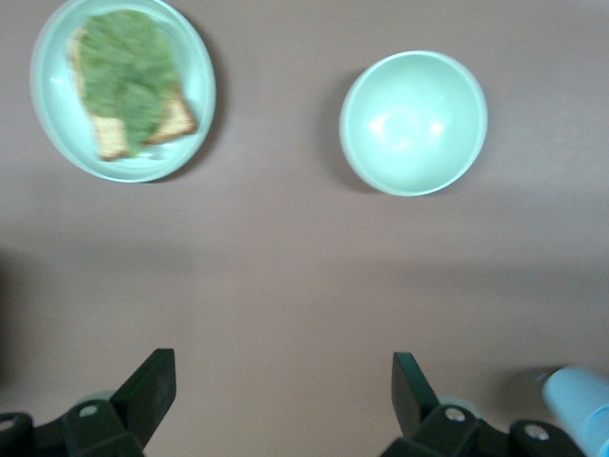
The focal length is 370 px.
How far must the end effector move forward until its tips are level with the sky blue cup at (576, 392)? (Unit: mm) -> 224 mm.
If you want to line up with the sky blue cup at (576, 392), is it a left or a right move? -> Right.
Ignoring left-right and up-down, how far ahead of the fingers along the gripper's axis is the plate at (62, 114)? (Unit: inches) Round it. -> 11 in.
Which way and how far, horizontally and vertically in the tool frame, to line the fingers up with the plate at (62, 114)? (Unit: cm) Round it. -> Left: 27 cm; up: 17 cm.
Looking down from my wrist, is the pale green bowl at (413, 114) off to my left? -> Nope.
